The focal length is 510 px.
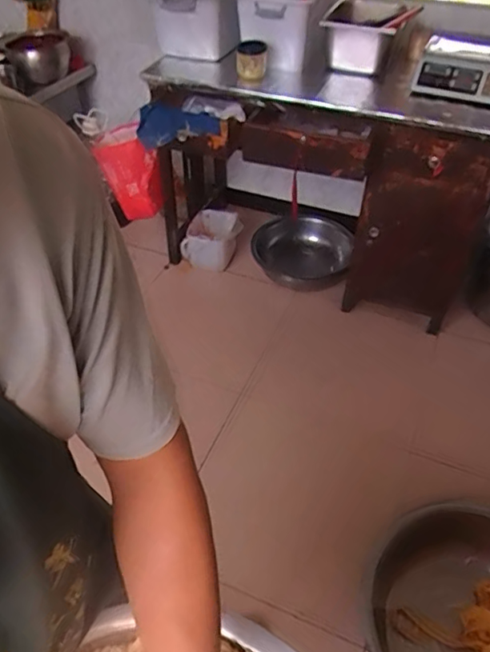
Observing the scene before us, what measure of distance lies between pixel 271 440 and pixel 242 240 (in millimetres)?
850

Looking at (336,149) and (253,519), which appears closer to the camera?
(336,149)

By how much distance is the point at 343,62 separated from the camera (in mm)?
1730

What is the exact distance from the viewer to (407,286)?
1888mm

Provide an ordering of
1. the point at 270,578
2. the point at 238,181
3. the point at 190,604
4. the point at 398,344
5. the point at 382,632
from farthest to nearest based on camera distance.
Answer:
1. the point at 238,181
2. the point at 398,344
3. the point at 270,578
4. the point at 382,632
5. the point at 190,604

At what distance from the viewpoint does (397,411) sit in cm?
186.5

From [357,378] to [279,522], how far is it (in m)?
0.611

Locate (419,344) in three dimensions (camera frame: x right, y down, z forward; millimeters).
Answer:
(668, 71, 1957)

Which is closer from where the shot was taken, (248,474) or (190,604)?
(190,604)

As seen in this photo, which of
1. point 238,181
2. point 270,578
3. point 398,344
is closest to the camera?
point 270,578

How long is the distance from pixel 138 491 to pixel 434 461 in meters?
1.380

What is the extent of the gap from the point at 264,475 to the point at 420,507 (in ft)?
1.797

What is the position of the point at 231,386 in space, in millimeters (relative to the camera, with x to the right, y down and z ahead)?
(-51, 238, 1995)

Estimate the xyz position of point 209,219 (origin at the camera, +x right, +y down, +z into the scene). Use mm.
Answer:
(-151, -453, 2177)

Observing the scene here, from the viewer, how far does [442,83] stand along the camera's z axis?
5.373 ft

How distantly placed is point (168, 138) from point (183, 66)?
1.281 ft

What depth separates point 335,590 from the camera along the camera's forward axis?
1.430m

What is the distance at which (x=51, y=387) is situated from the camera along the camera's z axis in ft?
0.998

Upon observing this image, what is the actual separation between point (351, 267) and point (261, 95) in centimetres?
68.7

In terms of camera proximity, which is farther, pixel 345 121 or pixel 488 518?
pixel 345 121

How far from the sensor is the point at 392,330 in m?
1.985

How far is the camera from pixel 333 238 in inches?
86.32

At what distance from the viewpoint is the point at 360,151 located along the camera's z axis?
151.6cm
